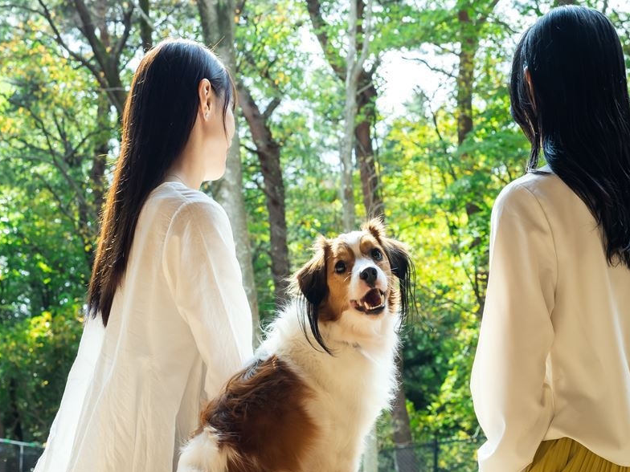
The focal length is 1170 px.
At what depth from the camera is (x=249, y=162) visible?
24.7 m

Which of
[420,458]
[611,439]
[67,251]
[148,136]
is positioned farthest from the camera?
[67,251]

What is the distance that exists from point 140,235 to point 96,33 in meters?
19.5

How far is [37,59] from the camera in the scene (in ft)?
75.5

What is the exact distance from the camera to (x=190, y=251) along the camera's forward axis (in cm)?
388

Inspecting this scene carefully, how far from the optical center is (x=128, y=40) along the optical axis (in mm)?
23568

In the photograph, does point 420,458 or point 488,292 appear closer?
point 488,292

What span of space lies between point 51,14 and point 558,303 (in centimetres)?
2026

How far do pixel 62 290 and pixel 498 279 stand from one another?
27.4m

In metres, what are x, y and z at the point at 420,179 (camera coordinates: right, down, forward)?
(2.11, -1.13, 23.33)

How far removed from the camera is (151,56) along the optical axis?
13.6 feet

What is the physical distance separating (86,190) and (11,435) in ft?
27.0

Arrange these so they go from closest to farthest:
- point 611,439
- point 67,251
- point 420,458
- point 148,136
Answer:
point 611,439 → point 148,136 → point 420,458 → point 67,251

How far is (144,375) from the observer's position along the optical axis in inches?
156

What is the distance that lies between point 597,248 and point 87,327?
191 cm

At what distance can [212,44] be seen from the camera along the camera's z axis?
1327 centimetres

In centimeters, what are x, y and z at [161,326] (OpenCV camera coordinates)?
(-51, 30, 399)

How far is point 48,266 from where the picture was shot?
94.5ft

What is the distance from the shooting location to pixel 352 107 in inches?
692

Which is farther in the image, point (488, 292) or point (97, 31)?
point (97, 31)

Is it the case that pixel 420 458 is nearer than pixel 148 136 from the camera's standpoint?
No

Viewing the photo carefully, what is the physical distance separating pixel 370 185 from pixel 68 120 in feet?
21.1

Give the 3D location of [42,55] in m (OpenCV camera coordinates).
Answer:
(-5.26, -3.49, 22.78)
